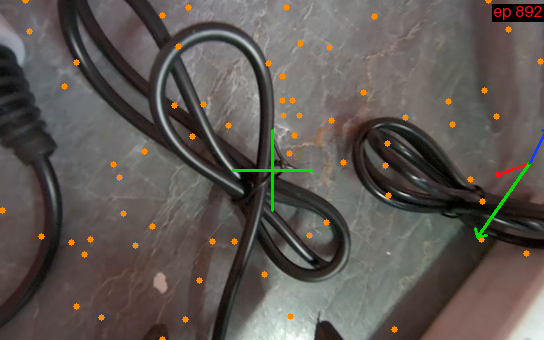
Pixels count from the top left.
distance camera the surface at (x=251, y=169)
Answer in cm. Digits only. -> 10.6
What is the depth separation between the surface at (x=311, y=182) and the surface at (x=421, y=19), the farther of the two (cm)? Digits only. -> 3.8
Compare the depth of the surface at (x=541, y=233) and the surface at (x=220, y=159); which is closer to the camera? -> surface at (x=220, y=159)
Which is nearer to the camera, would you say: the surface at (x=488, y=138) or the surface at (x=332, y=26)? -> surface at (x=332, y=26)
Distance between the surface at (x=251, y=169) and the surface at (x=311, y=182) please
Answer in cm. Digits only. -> 3.6
